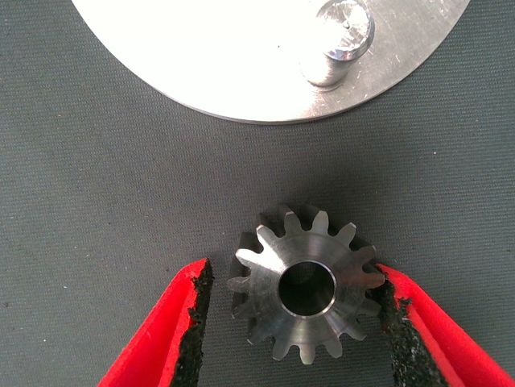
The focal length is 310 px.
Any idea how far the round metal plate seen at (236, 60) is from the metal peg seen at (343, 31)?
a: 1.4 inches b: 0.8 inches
a

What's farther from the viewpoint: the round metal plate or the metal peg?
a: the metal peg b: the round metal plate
b

